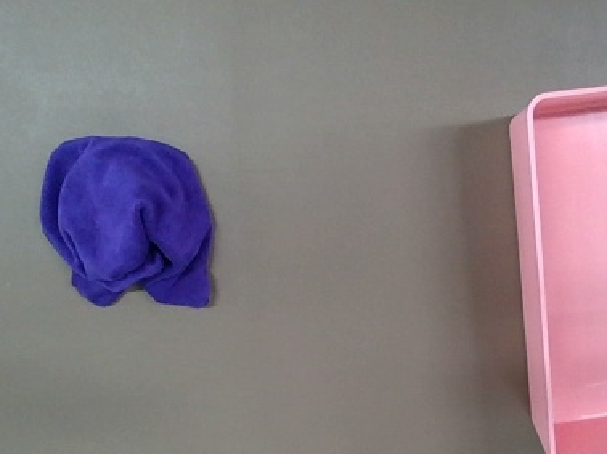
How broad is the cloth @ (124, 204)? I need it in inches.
6.0 in
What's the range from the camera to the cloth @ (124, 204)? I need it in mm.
517 mm
